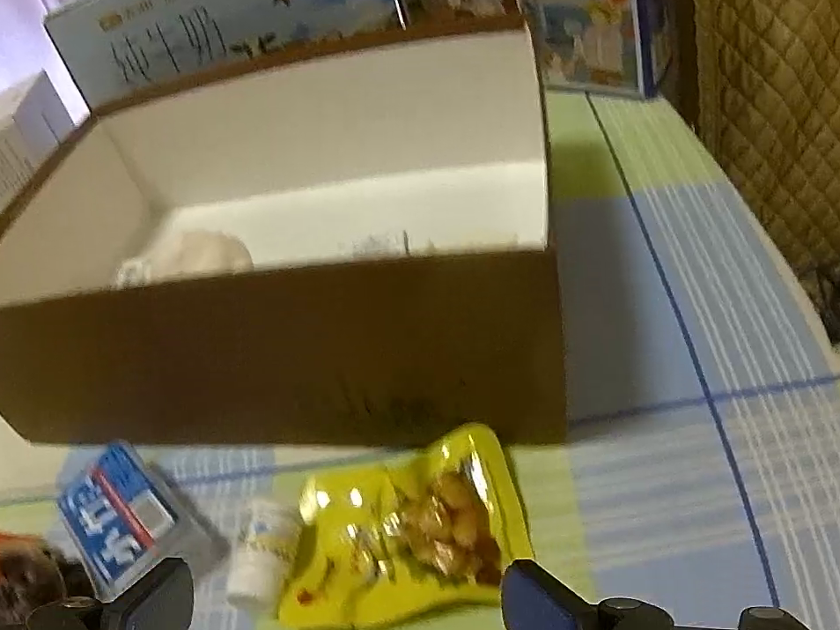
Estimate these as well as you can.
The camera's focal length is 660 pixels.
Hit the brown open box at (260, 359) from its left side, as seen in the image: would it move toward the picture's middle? yes
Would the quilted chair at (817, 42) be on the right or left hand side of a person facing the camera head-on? left
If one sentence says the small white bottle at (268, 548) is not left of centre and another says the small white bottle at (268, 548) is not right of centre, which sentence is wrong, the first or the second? the first
